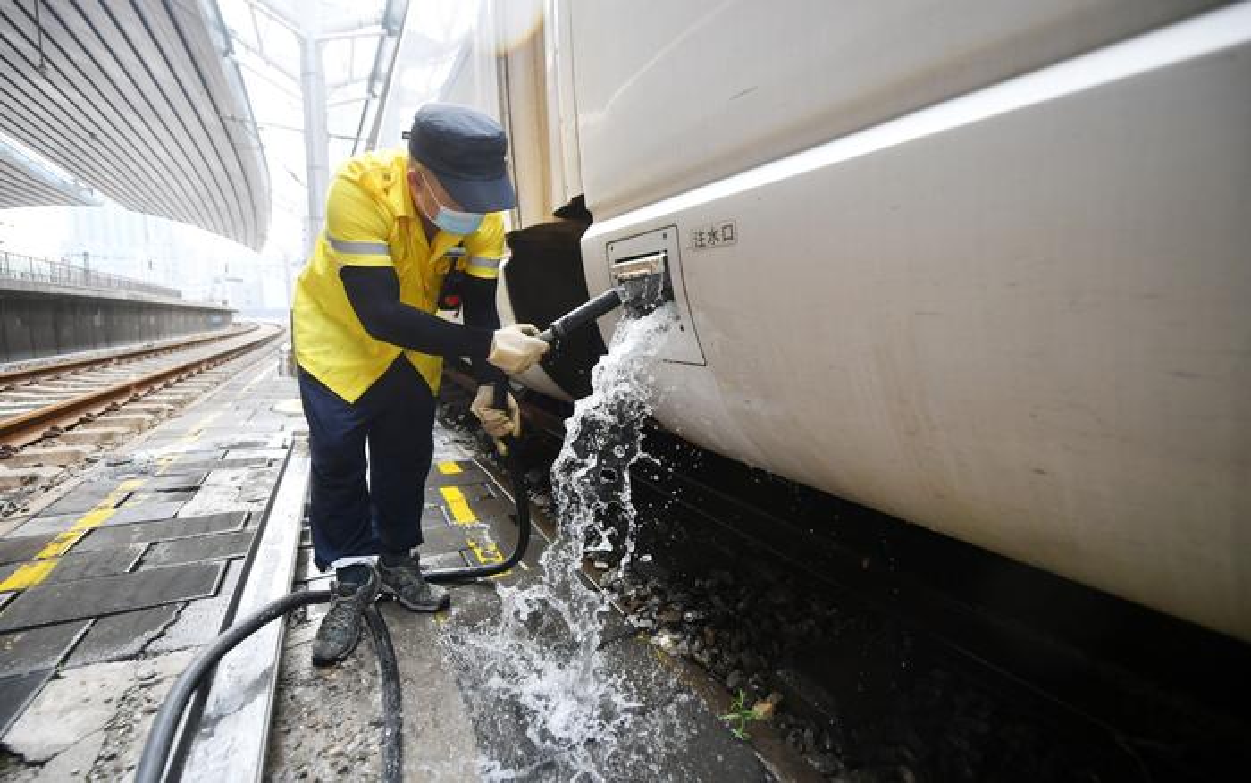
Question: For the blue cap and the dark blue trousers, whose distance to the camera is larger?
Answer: the dark blue trousers

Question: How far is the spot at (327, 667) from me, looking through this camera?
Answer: ~1.65 meters

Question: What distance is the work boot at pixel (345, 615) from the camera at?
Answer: ~1.74 meters

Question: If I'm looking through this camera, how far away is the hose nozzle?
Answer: ~1.60 meters

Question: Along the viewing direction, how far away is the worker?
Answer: ~1.82 meters

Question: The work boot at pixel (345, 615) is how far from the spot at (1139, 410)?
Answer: ~1.69 meters

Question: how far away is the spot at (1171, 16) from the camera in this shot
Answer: ~0.79 meters

